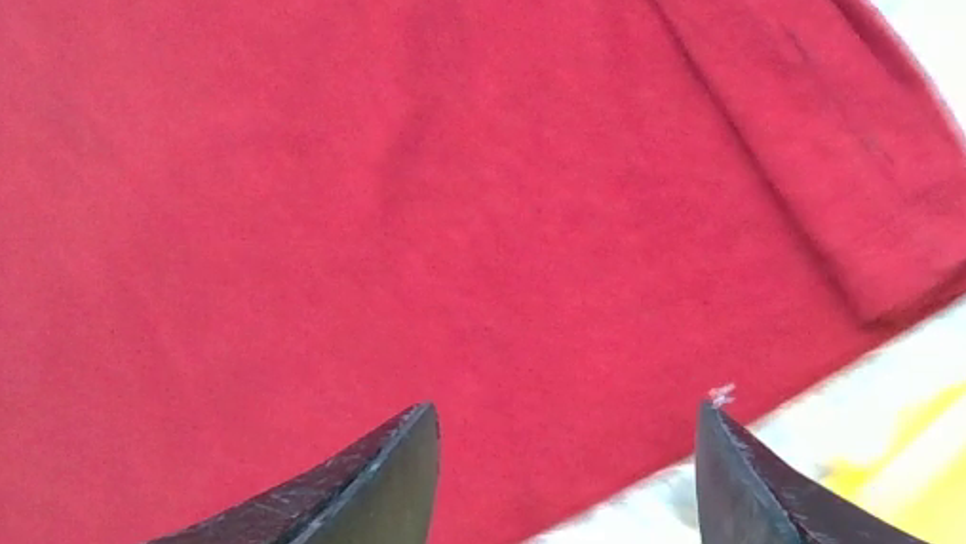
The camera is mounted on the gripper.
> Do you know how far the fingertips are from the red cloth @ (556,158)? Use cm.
About 13.9 centimetres from the red cloth @ (556,158).
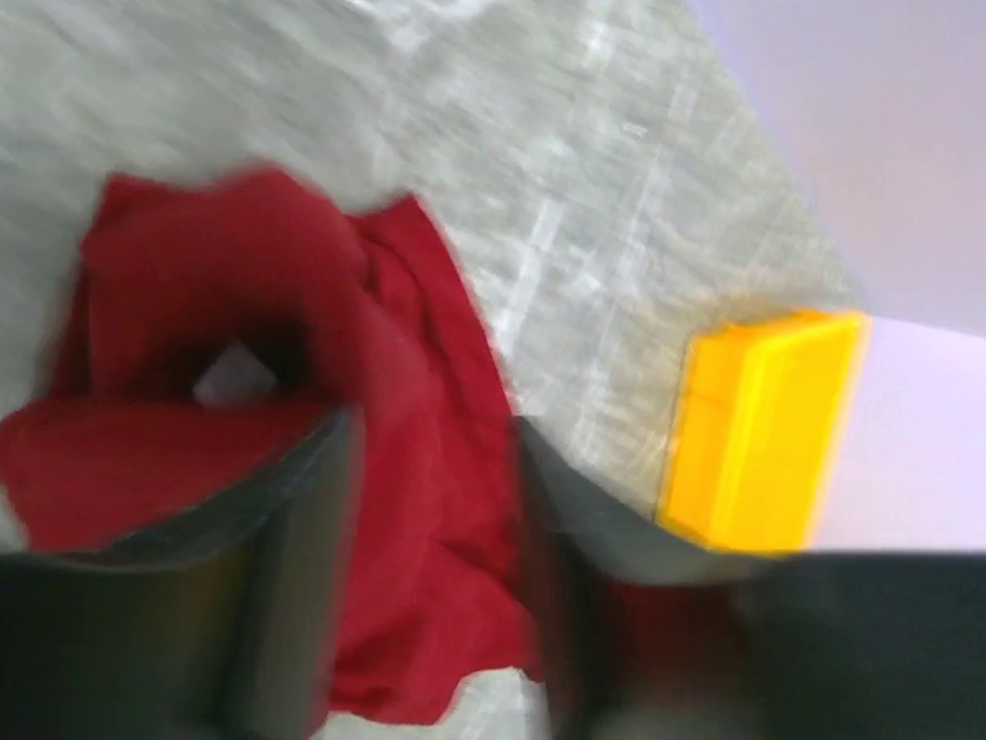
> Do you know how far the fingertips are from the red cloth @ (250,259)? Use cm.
About 12.7 centimetres from the red cloth @ (250,259).
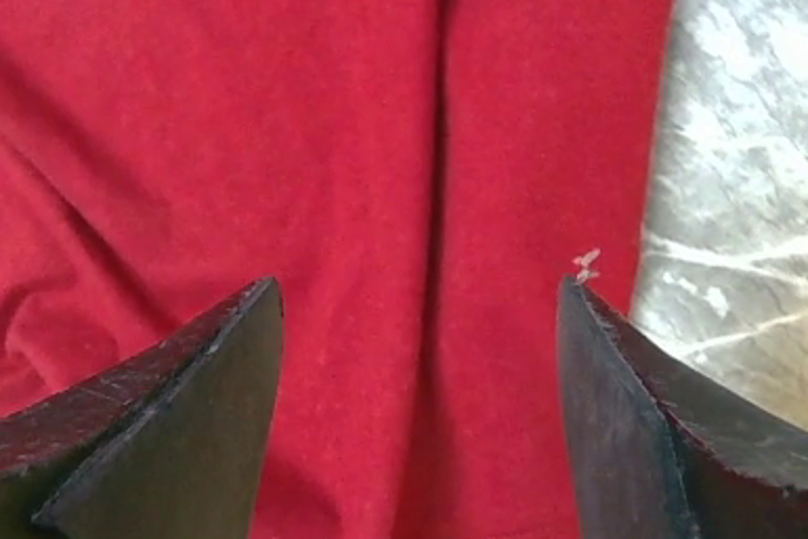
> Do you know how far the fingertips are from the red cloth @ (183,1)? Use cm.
About 18.6 centimetres from the red cloth @ (183,1).
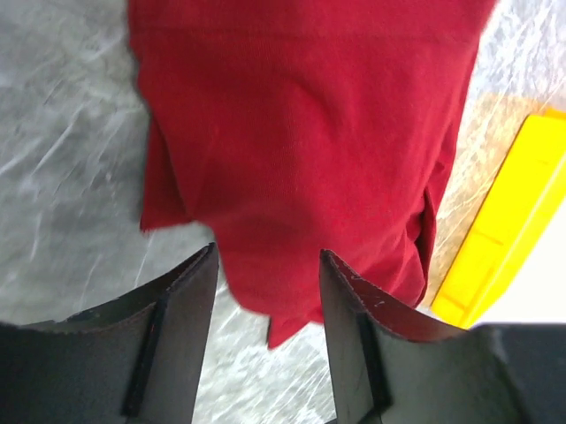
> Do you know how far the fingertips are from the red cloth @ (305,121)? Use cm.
About 5.8 centimetres from the red cloth @ (305,121).
